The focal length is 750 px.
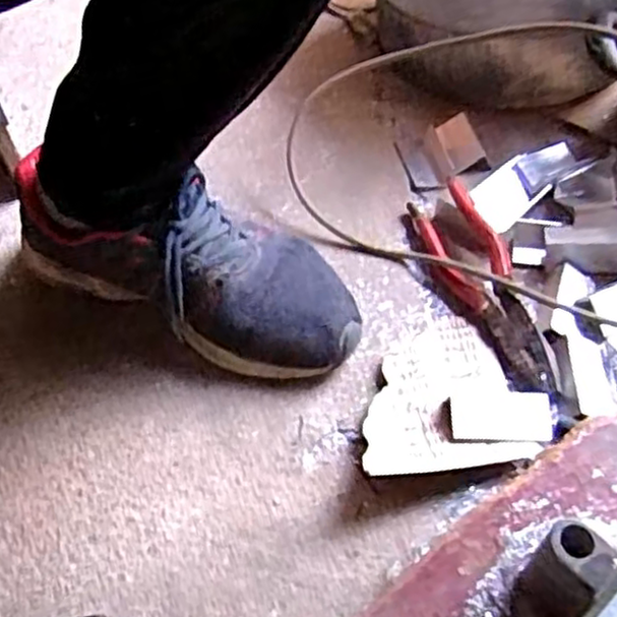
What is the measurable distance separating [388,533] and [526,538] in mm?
83

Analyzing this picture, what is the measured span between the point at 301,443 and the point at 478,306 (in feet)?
0.54

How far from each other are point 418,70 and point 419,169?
12.2 centimetres

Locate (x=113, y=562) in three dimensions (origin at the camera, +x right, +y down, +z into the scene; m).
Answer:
(-0.120, 0.156, 0.467)

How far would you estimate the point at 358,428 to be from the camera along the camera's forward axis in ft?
1.67

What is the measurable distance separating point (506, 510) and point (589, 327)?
0.17 m

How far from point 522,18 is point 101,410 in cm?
45.9

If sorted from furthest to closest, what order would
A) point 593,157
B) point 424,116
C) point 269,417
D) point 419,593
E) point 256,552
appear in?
point 424,116 > point 593,157 > point 269,417 > point 256,552 > point 419,593

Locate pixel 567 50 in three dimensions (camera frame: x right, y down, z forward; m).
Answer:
(0.224, -0.223, 0.644)

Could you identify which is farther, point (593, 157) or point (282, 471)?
point (593, 157)

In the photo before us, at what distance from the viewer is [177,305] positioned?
0.51 metres

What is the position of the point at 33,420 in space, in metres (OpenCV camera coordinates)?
(-0.193, 0.078, 0.532)

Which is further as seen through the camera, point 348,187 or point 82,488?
point 348,187

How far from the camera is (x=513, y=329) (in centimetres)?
53.2

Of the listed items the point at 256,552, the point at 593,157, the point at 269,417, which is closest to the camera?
the point at 256,552

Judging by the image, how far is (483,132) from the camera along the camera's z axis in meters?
0.69

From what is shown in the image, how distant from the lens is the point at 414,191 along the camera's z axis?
0.64m

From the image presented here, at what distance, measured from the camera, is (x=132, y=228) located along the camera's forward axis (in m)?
0.50

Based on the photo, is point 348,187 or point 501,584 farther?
point 348,187

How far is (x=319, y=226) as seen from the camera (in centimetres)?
61.5

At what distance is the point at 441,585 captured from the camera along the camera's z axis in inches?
16.26

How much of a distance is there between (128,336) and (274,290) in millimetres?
125

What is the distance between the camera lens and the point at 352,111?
0.73 metres
